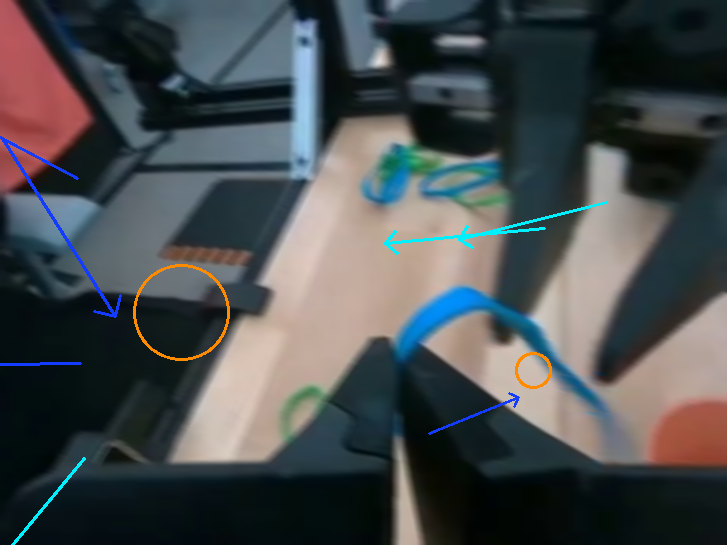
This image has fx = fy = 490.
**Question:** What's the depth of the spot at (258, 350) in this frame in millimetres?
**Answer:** About 345 mm.

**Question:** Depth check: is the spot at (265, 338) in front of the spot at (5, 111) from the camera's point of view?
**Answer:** Yes.

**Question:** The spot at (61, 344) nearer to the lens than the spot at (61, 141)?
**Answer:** Yes.

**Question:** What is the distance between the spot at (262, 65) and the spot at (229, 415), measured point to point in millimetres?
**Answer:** About 2878 mm.

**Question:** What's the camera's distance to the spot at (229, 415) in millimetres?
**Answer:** About 313 mm.

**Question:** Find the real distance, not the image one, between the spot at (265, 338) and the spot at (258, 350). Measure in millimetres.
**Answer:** About 11 mm.

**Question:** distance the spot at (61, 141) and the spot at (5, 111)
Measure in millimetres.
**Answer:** About 252 mm.

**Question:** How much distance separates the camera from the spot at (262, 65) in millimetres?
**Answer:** About 2836 mm.

